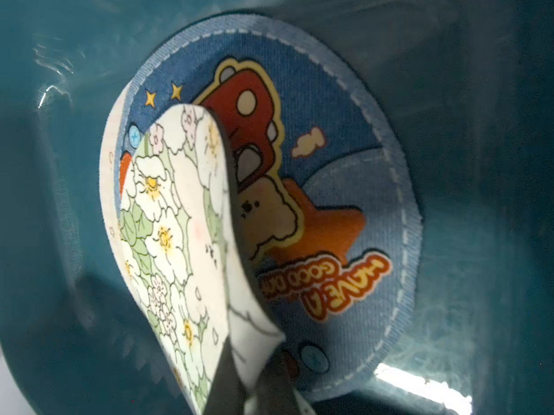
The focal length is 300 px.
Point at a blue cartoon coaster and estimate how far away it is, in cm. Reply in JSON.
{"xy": [328, 225], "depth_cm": 11.4}
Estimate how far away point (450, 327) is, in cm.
10.2
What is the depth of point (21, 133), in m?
0.260
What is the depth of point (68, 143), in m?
0.257
